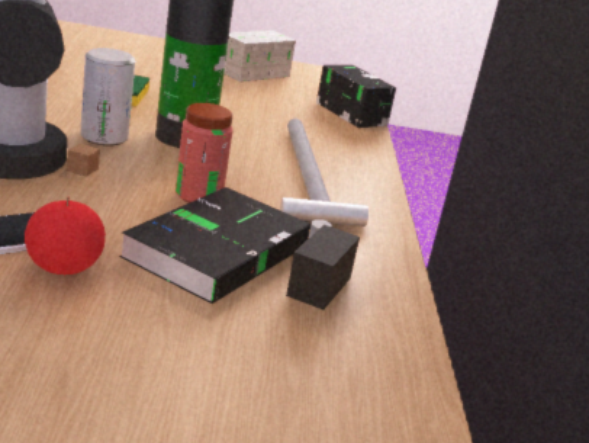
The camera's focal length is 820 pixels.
Estimate the distance from the camera to the spot at pixel (203, 86). Report lengths in inches. 45
what depth is the can seen at (106, 96) at
Report lengths in inches. 44
Tell me how far into the scene the hammer seen at (316, 188) sits, measured from the camera. Report lengths in inches. 43
